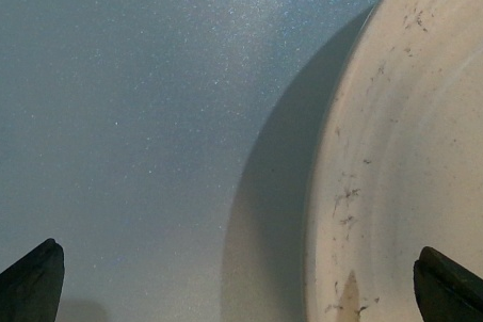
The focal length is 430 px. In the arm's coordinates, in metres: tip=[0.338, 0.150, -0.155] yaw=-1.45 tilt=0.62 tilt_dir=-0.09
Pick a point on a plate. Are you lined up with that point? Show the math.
Plate: at (433, 174)
Spot straight below the gripper: (210, 245)
Gap right in the image: about 0.065 m
Gap up in the image: about 0.023 m
Image right, in the arm's axes = (cos(yaw), sin(yaw)) = (cos(-1.45), sin(-1.45)) = (0.121, -0.993)
Image up, in the arm's axes = (-sin(yaw), cos(yaw)) = (0.993, 0.121)
Move = gap right * image right + gap up * image up = 0.065 * (0.121, -0.993) + 0.023 * (0.993, 0.121) = (0.031, -0.062) m
New position = tip + move = (0.338, 0.150) + (0.031, -0.062) = (0.369, 0.088) m
Length of the move = sqrt(0.031^2 + (-0.062)^2) = 0.069 m
Lined up (within 0.02 m)? 0.069 >= 0.02, so no
